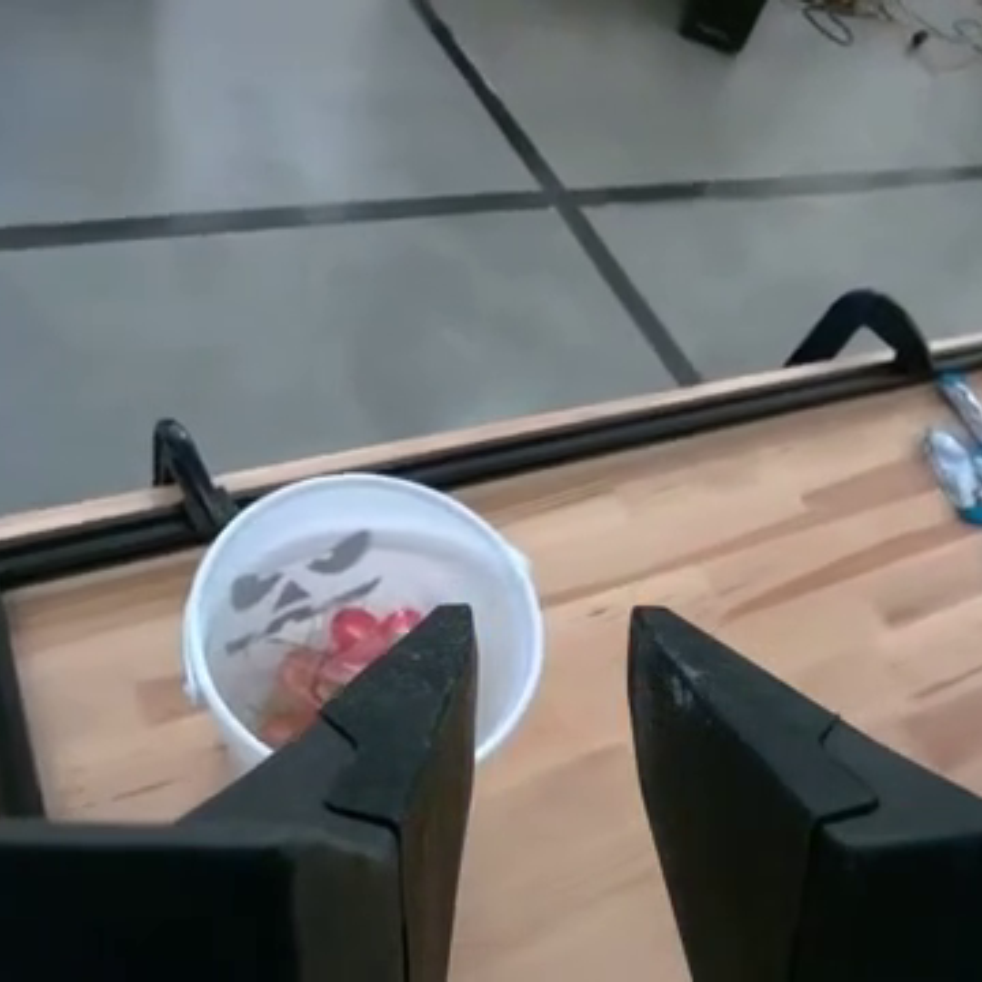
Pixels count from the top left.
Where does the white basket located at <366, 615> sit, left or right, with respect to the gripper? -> Easy: left.
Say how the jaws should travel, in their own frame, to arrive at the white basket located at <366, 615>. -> It's 6.8 centimeters left, 15.3 centimeters down and 30.3 centimeters forward.
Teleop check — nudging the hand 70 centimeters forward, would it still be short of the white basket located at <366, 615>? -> No.
